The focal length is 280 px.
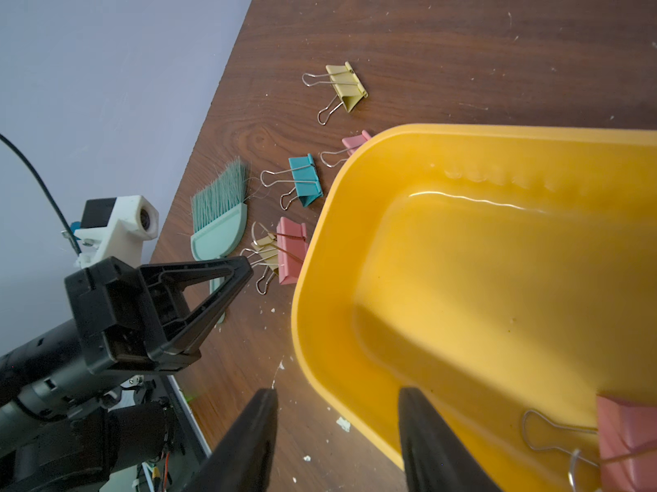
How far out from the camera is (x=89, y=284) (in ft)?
0.567

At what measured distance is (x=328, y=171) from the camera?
29.7 cm

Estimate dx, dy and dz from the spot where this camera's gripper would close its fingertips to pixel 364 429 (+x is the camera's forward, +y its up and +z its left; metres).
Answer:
(0.049, -0.038, -0.020)

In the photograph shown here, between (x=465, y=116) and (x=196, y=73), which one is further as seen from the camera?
(x=196, y=73)

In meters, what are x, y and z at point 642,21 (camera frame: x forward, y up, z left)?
(0.175, 0.131, -0.195)

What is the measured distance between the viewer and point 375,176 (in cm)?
20.6

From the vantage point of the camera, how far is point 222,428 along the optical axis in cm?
31.4

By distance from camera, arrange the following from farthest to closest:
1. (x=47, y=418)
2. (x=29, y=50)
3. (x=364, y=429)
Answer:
(x=29, y=50) → (x=47, y=418) → (x=364, y=429)

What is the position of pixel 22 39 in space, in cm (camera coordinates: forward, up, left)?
(35.8, 25.5, 40.4)

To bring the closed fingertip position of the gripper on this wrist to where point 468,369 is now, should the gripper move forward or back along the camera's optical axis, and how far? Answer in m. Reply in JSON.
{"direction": "forward", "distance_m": 0.087}

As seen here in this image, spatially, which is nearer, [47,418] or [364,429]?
[364,429]

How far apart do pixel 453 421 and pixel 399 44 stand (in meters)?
0.313

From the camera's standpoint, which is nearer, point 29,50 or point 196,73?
point 29,50

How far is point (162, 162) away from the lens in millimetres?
505

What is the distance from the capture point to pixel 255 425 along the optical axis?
0.241 feet

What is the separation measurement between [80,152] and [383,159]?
0.504 meters

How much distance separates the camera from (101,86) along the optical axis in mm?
420

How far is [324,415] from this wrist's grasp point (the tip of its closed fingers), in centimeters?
16.9

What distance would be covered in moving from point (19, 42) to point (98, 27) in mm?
95

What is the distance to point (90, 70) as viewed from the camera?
1.336ft

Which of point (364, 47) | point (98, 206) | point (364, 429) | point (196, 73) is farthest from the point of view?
point (196, 73)

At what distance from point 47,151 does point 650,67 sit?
0.670 meters

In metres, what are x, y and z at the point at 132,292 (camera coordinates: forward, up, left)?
(0.195, -0.031, 0.141)

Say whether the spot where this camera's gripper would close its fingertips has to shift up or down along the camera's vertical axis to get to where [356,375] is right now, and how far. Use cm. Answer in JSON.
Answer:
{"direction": "down", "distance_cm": 3.3}

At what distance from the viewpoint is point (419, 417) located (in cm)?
7.7

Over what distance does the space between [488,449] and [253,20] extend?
0.625 metres

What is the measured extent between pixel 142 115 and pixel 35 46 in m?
0.133
